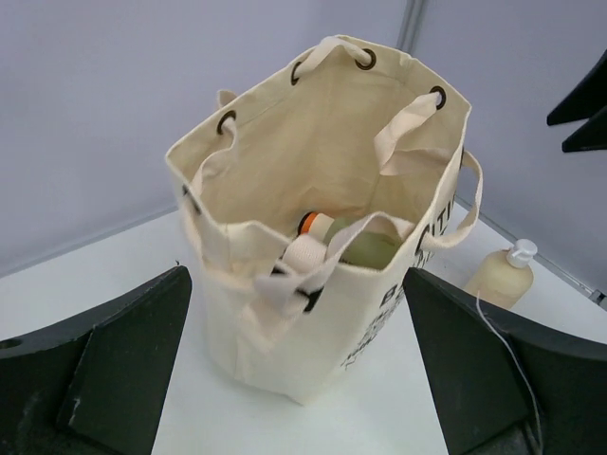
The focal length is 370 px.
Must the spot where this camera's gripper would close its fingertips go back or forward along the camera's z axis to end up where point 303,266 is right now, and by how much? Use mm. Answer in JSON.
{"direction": "forward", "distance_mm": 99}

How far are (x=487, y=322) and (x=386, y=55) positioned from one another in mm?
438

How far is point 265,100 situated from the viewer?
1.408ft

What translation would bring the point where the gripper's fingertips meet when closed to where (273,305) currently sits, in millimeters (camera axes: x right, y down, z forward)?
(-18, 29, 91)

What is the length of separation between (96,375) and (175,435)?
47.0 cm

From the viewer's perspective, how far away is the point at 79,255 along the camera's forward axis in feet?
2.13

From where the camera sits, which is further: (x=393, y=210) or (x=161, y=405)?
(x=393, y=210)

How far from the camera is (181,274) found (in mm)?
140

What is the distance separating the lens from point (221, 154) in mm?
318

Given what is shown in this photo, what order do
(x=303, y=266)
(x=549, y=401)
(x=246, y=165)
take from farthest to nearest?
1. (x=246, y=165)
2. (x=303, y=266)
3. (x=549, y=401)

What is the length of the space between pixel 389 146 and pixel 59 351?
1.325 ft

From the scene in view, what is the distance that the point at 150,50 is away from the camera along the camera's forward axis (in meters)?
0.54

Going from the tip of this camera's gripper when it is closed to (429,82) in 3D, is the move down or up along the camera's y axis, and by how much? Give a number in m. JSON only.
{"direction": "up", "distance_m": 0.195}

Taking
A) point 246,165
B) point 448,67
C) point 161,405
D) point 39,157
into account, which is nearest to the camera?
point 161,405

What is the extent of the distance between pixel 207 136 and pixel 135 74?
12.29 inches

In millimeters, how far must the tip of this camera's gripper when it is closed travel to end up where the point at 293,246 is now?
106

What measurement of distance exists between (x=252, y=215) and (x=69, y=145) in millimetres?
296

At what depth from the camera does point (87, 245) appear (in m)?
0.67

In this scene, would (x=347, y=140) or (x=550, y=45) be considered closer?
(x=347, y=140)

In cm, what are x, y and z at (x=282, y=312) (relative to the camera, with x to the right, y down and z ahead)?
(-1.5, 5.3, 24.1)

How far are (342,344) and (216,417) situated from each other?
0.26 m

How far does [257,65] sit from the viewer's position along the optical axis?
675 millimetres

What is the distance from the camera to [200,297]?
0.61m

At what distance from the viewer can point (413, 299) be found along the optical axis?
0.14 meters

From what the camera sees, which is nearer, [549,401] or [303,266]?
[549,401]

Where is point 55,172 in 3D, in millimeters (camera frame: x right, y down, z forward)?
(-388, -90, 568)

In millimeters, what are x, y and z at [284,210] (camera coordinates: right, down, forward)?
(-37, -36, 659)
